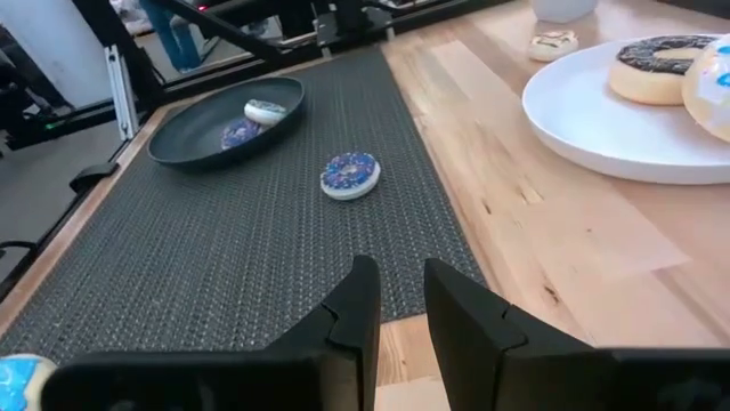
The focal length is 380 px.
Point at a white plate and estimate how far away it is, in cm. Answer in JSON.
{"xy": [637, 142], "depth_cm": 26.3}
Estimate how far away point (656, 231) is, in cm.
21.0
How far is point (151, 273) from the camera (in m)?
0.293
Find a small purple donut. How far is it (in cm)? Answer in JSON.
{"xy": [242, 130], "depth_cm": 41.7}
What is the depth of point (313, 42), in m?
0.593
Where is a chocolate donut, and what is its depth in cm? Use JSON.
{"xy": [637, 56], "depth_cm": 29.9}
